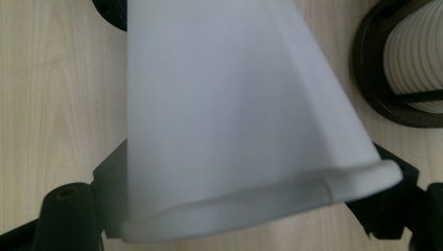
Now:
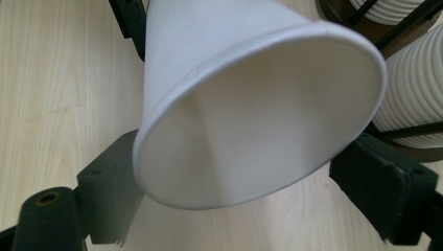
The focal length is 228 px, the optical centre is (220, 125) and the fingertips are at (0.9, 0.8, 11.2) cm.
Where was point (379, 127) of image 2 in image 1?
[395, 89]
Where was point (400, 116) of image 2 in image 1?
[413, 81]
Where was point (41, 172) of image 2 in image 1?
[35, 130]
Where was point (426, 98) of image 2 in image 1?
out of view
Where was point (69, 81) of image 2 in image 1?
[54, 30]
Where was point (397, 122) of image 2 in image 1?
[411, 86]
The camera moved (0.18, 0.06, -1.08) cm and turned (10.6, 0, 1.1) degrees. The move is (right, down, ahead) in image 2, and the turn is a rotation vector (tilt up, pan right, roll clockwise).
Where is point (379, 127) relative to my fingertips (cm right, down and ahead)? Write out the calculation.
Same point in image 1: (395, 89)
Lens distortion: small
With the camera's turn undone = (395, 89) rotated by (-10.6, 0, -1.1) degrees = (392, 128)
Parallax in x = 392 - 379 = 13 px
Pixels from centre = 392 - 220 = 172 px
Depth = (focal length * move right - pixels from centre * move ahead) / parallax = (228 * 0.18 - 172 * (-1.08)) / 13 = (41.04 - (-185.76)) / 13 = 226.8 / 13 = 17.4 cm
Right of the camera ~ 12.3 cm
Down from the camera ~ 0.1 cm
From the fingertips = (right, down, depth) - fingertips = (12.3, 0.1, 17.4) - (0.9, 0.8, 11.2) = (11.4, -0.7, 6.2) cm
Would the fingertips close on that exact spot? no
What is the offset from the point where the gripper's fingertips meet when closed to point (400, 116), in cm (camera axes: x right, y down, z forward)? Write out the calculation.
Same point in image 1: (413, 81)
Lens distortion: small
With the camera's turn undone = (413, 81) rotated by (-10.6, 0, -1.1) degrees = (409, 120)
Parallax in x = 409 - 400 = 9 px, too small to triangulate
Depth ~ 14.9 cm
Right of the camera = (x - centre x) * depth / focal length = (400 - 220) * 14.9 / 228 = 11.8 cm
Down from the camera = (y - centre y) * depth / focal length = (116 - 125) * 14.9 / 228 = -0.6 cm
From the fingertips = (right, down, depth) - fingertips = (11.8, -0.6, 14.9) - (0.9, 0.8, 11.2) = (10.9, -1.4, 3.7) cm
Would the fingertips close on that exact spot? no
